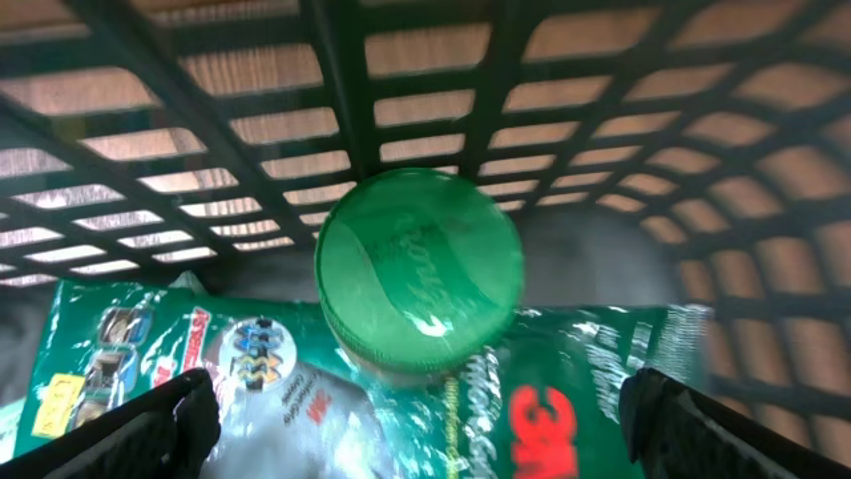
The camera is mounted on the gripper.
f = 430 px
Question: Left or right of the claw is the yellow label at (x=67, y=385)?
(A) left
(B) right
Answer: A

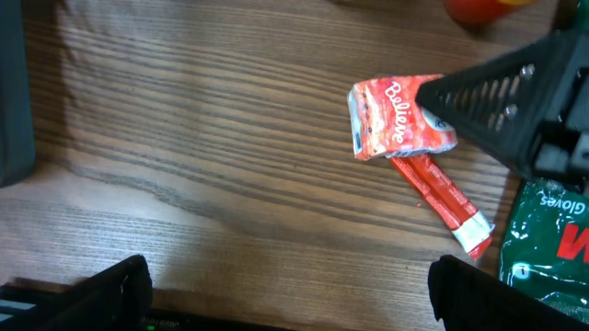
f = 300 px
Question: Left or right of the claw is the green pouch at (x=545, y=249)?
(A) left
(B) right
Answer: B

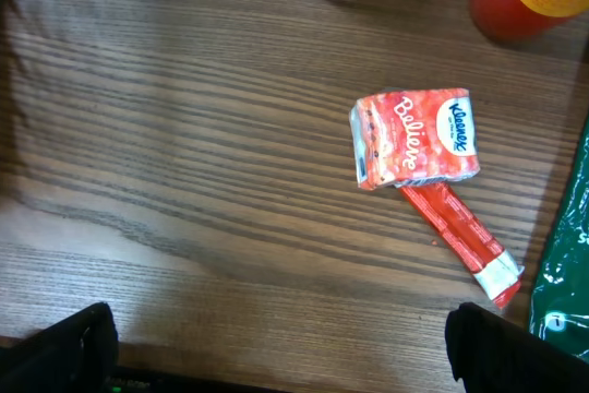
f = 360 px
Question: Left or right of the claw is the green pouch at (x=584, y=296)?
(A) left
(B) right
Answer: B

